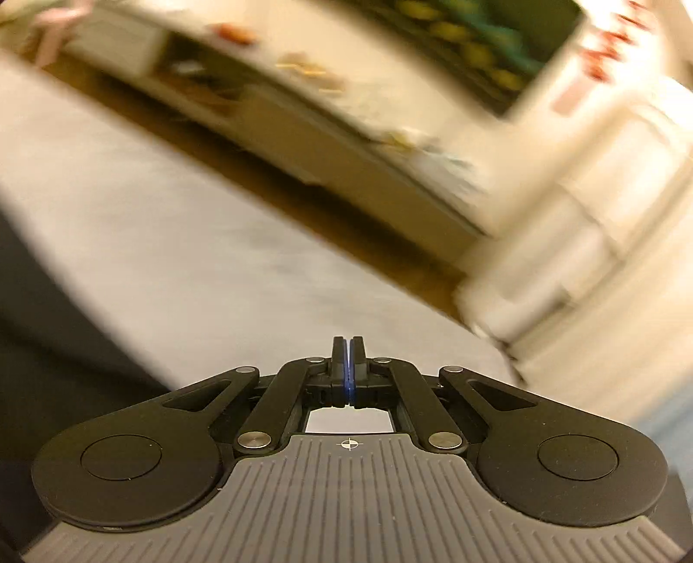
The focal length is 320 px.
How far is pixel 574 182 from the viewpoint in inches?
47.25

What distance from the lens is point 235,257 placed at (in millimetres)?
258

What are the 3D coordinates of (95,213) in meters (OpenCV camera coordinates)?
(-0.199, -0.049, 0.188)

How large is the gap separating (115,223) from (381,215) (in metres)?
1.115

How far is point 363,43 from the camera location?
3.767 ft

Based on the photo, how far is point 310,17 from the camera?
3.536 ft

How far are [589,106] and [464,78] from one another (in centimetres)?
76.2

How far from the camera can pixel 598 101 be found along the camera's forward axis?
115.1cm

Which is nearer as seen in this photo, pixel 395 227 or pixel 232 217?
pixel 232 217

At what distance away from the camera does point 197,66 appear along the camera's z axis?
1.118 m

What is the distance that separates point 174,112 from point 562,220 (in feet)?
6.105

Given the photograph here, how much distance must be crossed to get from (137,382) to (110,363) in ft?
0.064

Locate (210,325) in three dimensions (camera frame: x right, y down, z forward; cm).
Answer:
(-9.5, 3.2, 20.0)

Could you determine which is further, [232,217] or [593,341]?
[593,341]

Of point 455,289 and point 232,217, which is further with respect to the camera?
point 455,289

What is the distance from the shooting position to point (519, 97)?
44.76 inches

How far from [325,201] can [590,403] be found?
1.537 metres

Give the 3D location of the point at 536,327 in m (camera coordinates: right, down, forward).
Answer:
(0.956, 0.262, 1.483)

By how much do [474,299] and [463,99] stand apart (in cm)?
96.8

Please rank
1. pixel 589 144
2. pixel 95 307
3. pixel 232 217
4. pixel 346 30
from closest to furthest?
pixel 95 307, pixel 232 217, pixel 346 30, pixel 589 144

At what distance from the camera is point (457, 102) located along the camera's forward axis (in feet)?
4.198

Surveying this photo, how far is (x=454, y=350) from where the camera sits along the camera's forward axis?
0.364 m

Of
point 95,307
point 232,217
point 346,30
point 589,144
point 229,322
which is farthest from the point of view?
point 589,144
